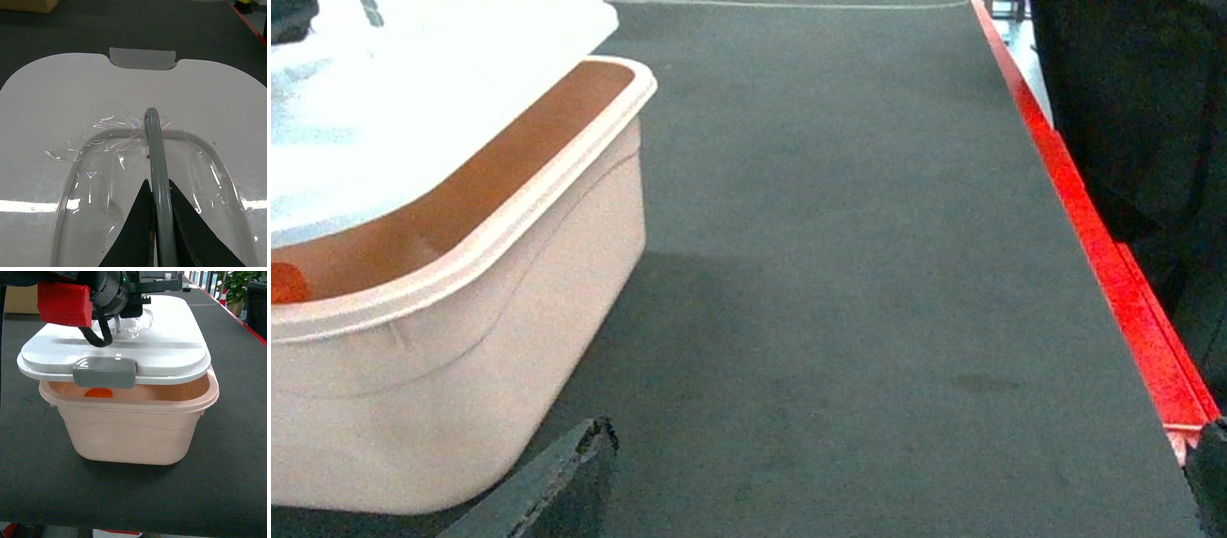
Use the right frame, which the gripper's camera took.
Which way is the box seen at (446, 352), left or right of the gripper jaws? Left
